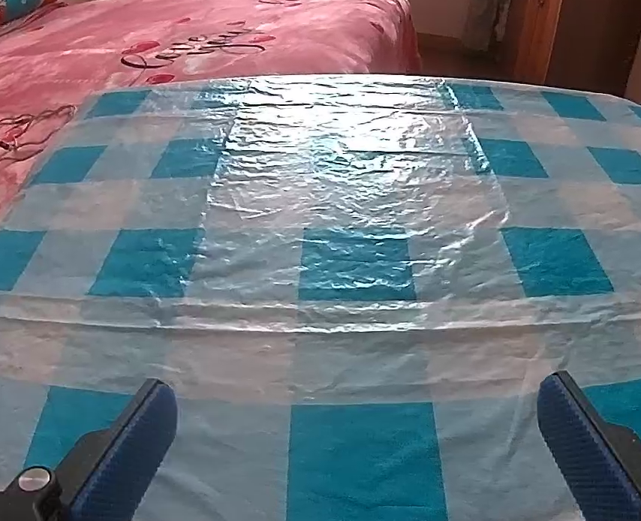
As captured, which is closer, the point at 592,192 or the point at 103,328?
the point at 103,328

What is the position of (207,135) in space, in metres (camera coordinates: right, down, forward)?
(-0.090, -0.097, 0.345)

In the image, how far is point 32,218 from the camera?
0.275 meters

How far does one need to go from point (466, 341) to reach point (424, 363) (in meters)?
0.024

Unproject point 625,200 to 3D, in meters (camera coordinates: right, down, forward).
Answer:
(0.217, -0.043, 0.275)

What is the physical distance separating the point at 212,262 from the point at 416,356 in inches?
4.56

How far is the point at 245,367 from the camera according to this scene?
19.0cm

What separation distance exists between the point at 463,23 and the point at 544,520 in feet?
8.566

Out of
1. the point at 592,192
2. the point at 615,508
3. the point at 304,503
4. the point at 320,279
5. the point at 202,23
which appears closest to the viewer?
the point at 615,508

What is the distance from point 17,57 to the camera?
97.1 cm

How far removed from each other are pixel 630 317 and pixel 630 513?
6.96 inches

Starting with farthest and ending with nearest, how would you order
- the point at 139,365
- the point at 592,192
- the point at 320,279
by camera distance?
the point at 592,192 > the point at 320,279 > the point at 139,365

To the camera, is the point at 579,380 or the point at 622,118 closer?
the point at 579,380

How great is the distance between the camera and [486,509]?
0.139 meters

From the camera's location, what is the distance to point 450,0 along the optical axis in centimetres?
214.3

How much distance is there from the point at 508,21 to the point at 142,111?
7.068 feet

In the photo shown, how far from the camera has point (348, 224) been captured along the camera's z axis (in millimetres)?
260

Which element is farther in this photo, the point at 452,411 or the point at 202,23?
the point at 202,23

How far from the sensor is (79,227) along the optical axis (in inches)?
10.43

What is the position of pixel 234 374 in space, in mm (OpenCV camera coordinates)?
(-37, 48, 188)

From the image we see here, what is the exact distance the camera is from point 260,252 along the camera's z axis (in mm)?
244

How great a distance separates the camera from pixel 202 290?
0.224 meters

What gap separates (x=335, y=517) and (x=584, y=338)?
0.141 meters
